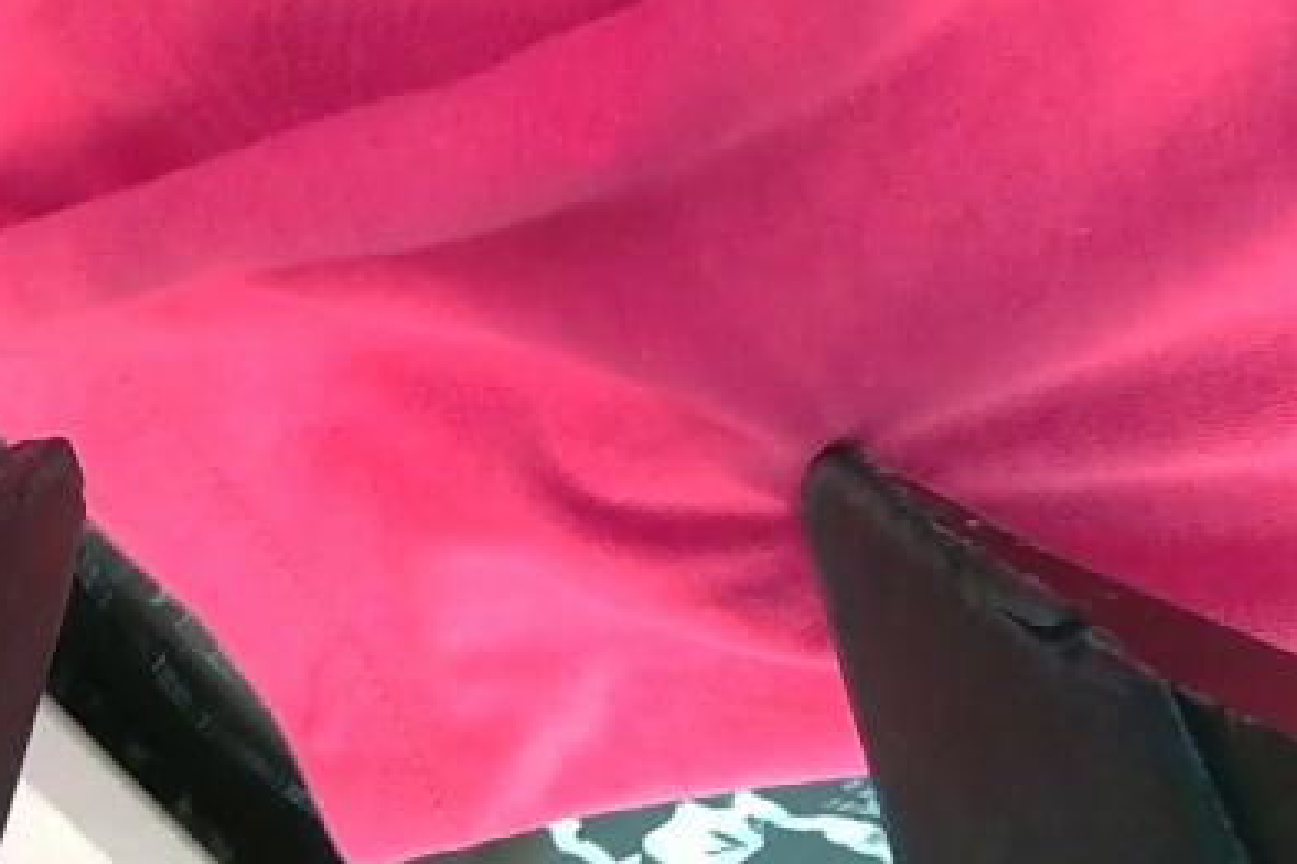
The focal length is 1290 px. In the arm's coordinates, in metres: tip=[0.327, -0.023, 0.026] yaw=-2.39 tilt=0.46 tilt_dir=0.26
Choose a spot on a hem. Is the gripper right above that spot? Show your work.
Hem: pixel (445, 508)
Going straight down, the gripper lands at: (484, 426)
Offset right in the image: about -0.004 m
Offset up in the image: about -0.014 m
Image right, in the arm's axes = (cos(yaw), sin(yaw)) = (cos(-2.39), sin(-2.39)) = (-0.731, -0.683)
Image up, in the arm's axes = (-sin(yaw), cos(yaw)) = (0.683, -0.731)
Move = offset right * image right + offset up * image up = -0.004 * (-0.731, -0.683) + (-0.014) * (0.683, -0.731) = (-0.007, 0.013) m
New position = tip + move = (0.327, -0.023) + (-0.007, 0.013) = (0.320, -0.010) m
Distance to move = sqrt((-0.007)^2 + 0.013^2) = 0.015 m
Lined up (within 0.02 m)? 0.015 < 0.02, so yes
